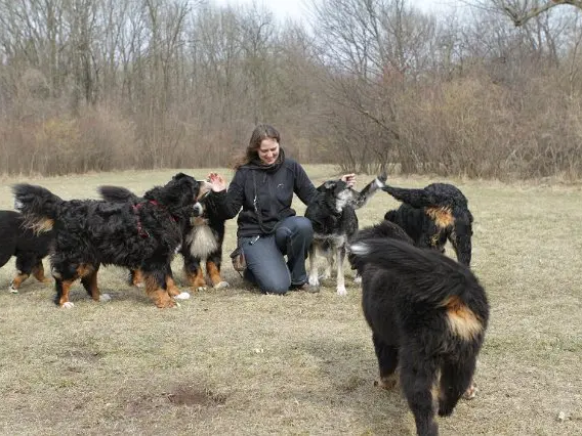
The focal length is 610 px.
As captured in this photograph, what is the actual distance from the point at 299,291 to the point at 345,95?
63.7 feet

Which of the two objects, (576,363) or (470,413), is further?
(576,363)

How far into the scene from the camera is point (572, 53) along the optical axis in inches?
1060

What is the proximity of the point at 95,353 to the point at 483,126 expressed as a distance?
1655 centimetres

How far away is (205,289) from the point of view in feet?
22.4

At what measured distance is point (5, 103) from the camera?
34585mm

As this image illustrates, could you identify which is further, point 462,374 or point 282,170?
point 282,170

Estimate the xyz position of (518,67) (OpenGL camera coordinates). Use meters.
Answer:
(8.60, 5.70, -22.92)

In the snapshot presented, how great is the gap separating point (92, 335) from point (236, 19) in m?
45.3

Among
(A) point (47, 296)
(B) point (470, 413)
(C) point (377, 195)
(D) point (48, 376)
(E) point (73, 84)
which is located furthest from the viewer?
(E) point (73, 84)

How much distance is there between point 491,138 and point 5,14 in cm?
3474

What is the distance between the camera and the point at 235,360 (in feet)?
14.6

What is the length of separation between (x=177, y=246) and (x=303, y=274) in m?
1.47

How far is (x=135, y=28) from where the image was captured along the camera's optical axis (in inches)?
1714

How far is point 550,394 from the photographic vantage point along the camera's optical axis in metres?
3.78

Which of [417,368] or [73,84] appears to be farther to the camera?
[73,84]

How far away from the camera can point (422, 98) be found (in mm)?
21799

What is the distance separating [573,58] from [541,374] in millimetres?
23297

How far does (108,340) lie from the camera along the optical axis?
194 inches

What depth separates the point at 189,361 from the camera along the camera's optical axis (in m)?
4.46

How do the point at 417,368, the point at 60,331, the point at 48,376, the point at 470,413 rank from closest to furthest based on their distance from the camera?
the point at 417,368, the point at 470,413, the point at 48,376, the point at 60,331

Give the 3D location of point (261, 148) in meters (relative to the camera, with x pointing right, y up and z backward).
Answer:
(-0.32, 0.77, -6.71)

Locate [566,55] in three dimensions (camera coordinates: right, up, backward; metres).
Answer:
(12.74, 7.52, -28.16)
